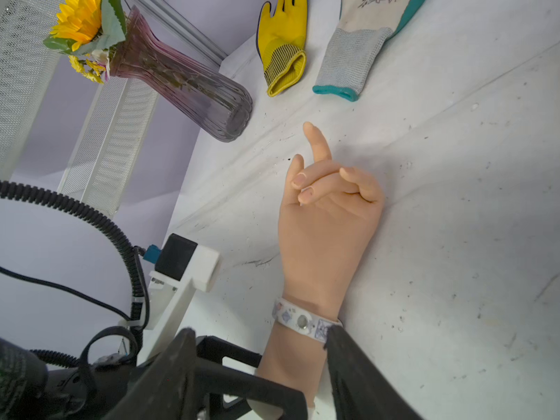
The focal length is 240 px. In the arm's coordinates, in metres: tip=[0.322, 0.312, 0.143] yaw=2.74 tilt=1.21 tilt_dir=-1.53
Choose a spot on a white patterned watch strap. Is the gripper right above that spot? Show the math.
White patterned watch strap: pixel (305, 322)
Where the gripper would land: (393, 348)
Gap right in the picture ≈ -0.042 m
Gap up in the picture ≈ 0.016 m
Picture right, in the arm's axes = (cos(yaw), sin(yaw)) = (cos(2.74), sin(2.74)) = (-0.920, 0.391)
Picture up, in the arm's axes = (-sin(yaw), cos(yaw)) = (-0.391, -0.920)
Move = gap right × picture right + gap up × picture up = -0.042 × (-0.920, 0.391) + 0.016 × (-0.391, -0.920) = (0.032, -0.031) m
Goal = tip + move = (0.322, 0.312) + (0.032, -0.031) = (0.354, 0.281) m
Distance to move = √(0.032² + (-0.031)²) = 0.045 m
Lined up (within 0.02 m)? 0.045 ≥ 0.02, so no
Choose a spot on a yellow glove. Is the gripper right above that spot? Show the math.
Yellow glove: pixel (282, 29)
Where the gripper would land: (393, 348)
Gap right in the picture ≈ -0.040 m
Gap up in the picture ≈ 0.423 m
Picture right, in the arm's axes = (cos(yaw), sin(yaw)) = (cos(2.74), sin(2.74)) = (-0.920, 0.391)
Picture up, in the arm's axes = (-sin(yaw), cos(yaw)) = (-0.391, -0.920)
Move = gap right × picture right + gap up × picture up = -0.040 × (-0.920, 0.391) + 0.423 × (-0.391, -0.920) = (-0.129, -0.405) m
Goal = tip + move = (0.322, 0.312) + (-0.129, -0.405) = (0.193, -0.093) m
Distance to move = √((-0.129)² + (-0.405)²) = 0.425 m
Lined up (within 0.02 m)? 0.425 ≥ 0.02, so no
